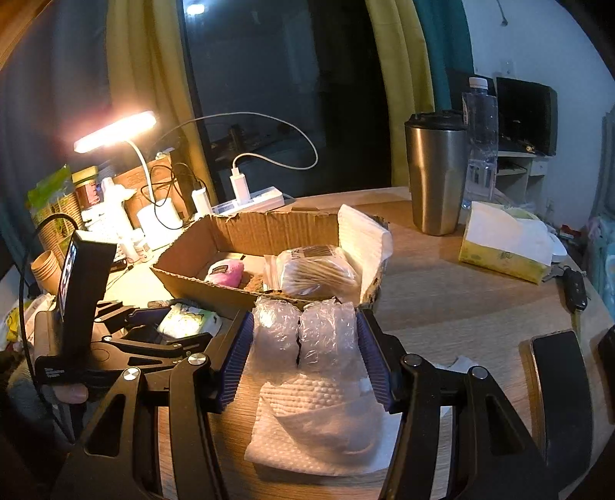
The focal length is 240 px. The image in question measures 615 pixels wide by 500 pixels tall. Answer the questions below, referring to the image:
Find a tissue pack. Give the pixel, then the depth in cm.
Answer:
(504,246), 19.0 cm

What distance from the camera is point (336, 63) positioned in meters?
0.708

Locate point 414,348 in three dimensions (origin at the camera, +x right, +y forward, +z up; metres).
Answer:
(0.097, 0.179, -0.084)

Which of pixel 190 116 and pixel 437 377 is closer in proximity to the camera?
pixel 437 377

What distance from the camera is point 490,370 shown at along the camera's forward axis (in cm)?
13.4

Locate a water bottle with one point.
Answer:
[481,146]

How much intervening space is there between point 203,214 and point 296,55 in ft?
2.435

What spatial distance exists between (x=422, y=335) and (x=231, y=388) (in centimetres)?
17.8

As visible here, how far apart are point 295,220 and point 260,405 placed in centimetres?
20.4

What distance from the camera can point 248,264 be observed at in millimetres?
325

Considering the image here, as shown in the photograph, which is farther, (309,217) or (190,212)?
(190,212)

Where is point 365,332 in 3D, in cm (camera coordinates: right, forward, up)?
(2.8, 10.1, -3.7)

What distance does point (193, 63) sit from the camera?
0.540 metres

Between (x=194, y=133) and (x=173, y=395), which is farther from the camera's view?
(x=194, y=133)

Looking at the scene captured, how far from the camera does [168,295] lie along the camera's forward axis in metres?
0.305

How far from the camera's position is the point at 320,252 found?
23.3 centimetres

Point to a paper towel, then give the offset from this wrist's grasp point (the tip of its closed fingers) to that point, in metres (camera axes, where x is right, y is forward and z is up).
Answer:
(319,435), offset (0.009, -0.018, -0.074)

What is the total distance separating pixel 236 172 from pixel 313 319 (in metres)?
0.426

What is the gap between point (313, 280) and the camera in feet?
0.708

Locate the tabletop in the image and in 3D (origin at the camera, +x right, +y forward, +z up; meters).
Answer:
(454,308), at (0.152, 0.199, -0.057)

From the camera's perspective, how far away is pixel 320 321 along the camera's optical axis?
0.368ft

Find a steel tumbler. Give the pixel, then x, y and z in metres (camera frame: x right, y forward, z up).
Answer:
(436, 173), at (0.167, 0.251, 0.098)

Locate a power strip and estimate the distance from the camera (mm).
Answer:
(254, 202), 466 mm
